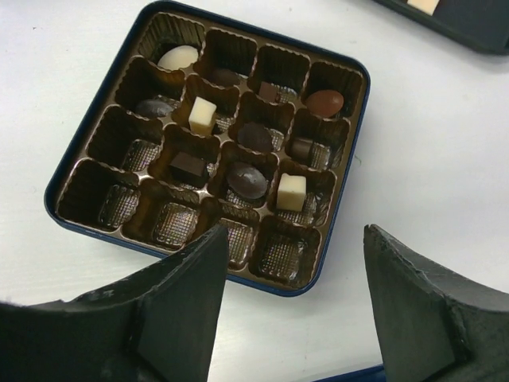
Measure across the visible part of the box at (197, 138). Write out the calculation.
Physical size ~ 18.2 cm
Edge pixels: (91, 105), (343, 184)
Size in the image = sqrt((343 - 91)**2 + (184 - 105)**2) = 264 px
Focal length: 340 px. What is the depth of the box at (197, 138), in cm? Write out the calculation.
Distance = focal length * physical size / size in the image = 340 * 18.2 / 264 = 23.4 cm
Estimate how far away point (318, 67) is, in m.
0.273
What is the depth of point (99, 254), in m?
0.263
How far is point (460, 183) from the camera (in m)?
0.309
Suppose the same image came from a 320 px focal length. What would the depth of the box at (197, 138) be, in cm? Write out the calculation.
Distance = focal length * physical size / size in the image = 320 * 18.2 / 264 = 22.1 cm
